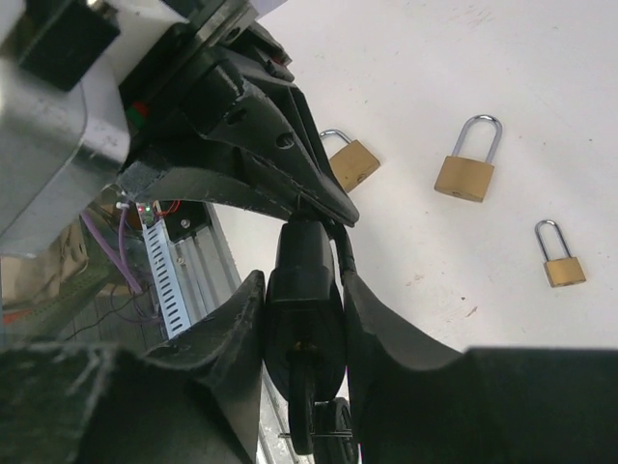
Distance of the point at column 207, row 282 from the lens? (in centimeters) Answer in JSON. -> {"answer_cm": 53.0}
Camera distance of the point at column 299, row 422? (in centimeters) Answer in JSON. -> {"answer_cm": 10.9}
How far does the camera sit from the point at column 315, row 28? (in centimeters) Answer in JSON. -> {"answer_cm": 62.5}
